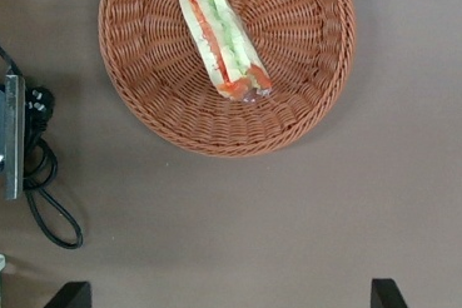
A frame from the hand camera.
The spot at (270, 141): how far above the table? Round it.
5 cm

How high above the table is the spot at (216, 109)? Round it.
2 cm

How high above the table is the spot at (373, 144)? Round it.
0 cm

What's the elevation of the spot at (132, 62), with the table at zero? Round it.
3 cm

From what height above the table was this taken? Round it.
60 cm

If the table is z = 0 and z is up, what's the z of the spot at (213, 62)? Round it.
12 cm

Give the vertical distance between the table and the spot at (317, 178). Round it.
0 cm

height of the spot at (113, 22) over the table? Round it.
5 cm

